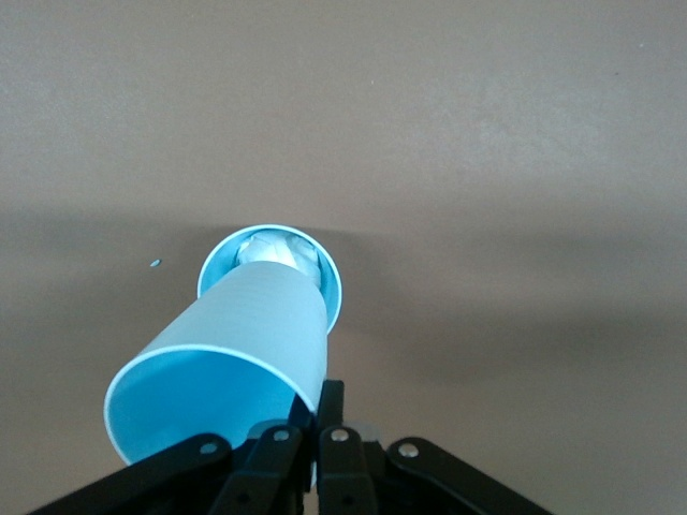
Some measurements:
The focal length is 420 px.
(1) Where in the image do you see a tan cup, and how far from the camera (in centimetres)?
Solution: can't see any tan cup
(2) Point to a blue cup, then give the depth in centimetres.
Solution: (x=221, y=369), 19.1 cm
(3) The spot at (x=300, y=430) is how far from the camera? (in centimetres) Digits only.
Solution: 12.4
